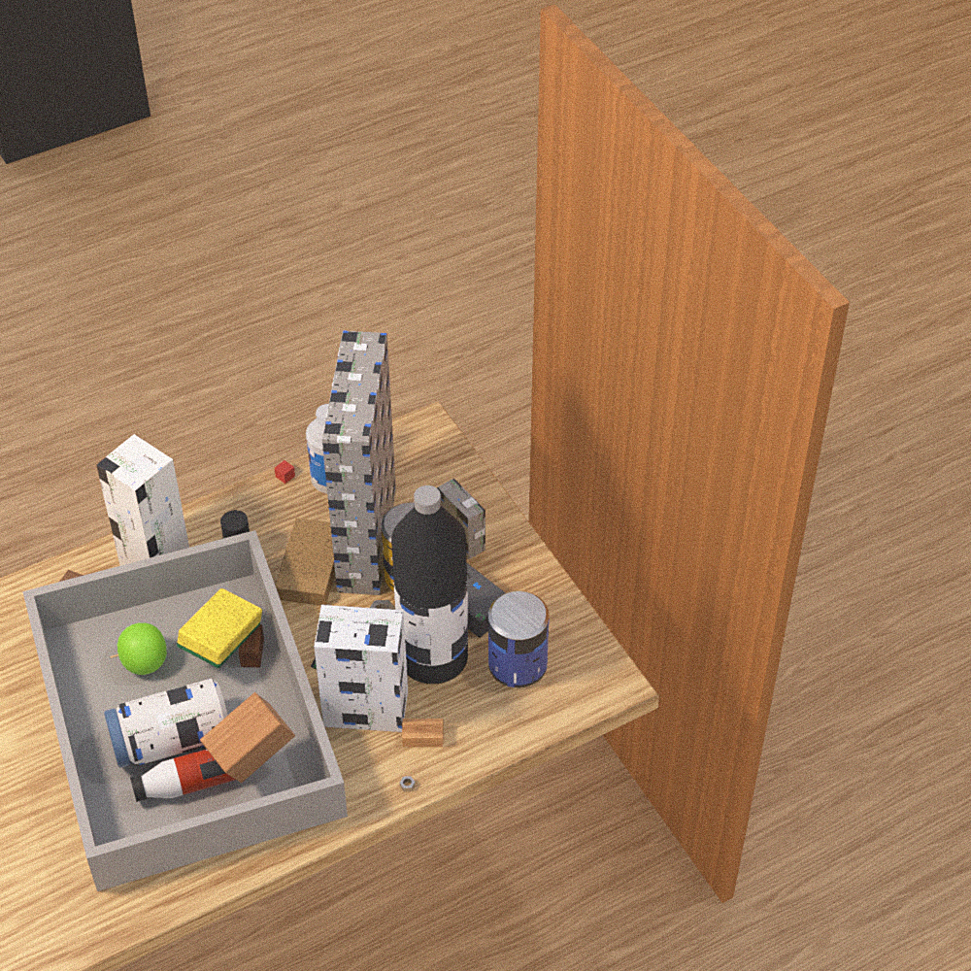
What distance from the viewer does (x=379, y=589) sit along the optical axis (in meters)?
2.461

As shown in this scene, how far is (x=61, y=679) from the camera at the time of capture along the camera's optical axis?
2382 millimetres

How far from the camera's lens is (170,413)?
3582 millimetres

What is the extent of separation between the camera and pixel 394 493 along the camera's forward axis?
8.448 ft

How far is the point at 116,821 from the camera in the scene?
2247 millimetres

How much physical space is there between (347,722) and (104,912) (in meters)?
0.364

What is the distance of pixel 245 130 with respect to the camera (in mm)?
4130

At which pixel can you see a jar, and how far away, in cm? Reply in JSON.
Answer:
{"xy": [164, 722], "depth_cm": 225.4}

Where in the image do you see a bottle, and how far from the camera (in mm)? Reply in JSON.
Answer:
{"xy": [431, 588], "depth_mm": 2233}

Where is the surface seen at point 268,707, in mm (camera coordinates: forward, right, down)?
(2214, -252, 258)

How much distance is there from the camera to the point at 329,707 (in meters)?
2.304

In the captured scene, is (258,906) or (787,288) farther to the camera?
(258,906)

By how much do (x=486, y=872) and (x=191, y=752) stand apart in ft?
2.551

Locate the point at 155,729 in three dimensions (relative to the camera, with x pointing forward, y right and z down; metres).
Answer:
(2.251, -0.389, 0.288)

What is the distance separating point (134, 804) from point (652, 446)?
2.634 feet

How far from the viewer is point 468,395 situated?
3610 mm

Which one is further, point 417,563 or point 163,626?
point 163,626

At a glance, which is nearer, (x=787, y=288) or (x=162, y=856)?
(x=787, y=288)

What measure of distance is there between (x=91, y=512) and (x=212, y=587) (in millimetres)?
1014
